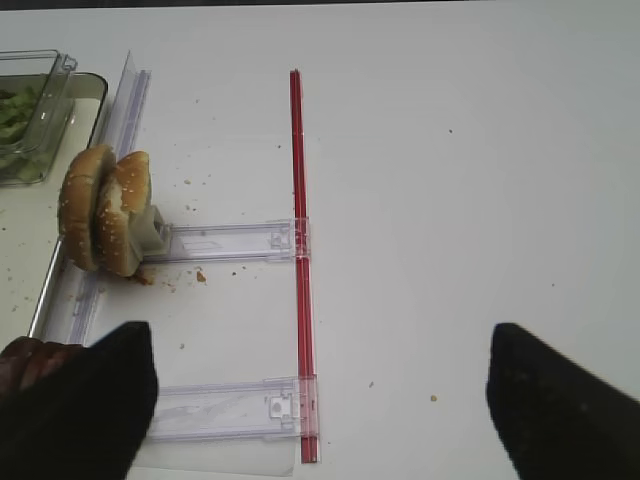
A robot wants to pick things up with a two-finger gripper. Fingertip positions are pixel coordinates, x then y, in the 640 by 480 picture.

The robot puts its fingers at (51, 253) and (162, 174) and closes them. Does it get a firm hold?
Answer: No

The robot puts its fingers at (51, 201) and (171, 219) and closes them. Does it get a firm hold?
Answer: Yes

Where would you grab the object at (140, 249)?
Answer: [[55, 195], [176, 213]]

